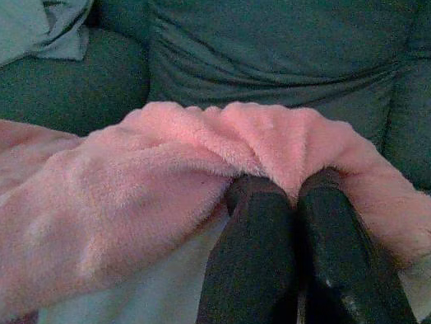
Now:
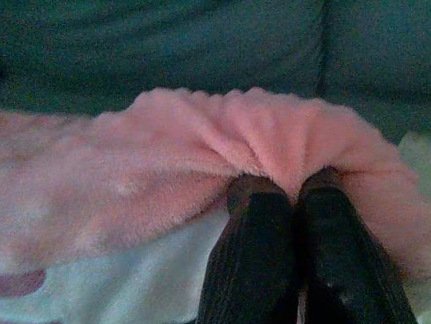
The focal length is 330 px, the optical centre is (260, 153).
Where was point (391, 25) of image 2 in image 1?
out of view
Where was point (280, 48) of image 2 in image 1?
hidden
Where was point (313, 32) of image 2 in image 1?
[377, 134]
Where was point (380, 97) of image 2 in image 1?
[422, 189]
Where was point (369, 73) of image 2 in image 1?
[416, 169]
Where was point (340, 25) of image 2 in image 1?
[396, 132]
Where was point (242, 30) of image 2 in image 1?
hidden
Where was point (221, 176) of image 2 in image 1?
moved
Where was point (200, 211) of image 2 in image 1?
moved
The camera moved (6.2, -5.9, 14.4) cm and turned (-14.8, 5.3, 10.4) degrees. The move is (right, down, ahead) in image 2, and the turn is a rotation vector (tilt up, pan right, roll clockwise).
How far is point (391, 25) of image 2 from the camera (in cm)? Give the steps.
Match in image 1: out of view, so can't triangulate
Depth ≈ 39.2 cm
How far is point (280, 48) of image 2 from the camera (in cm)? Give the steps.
Match in image 1: hidden, so can't triangulate
Depth ≈ 41.0 cm
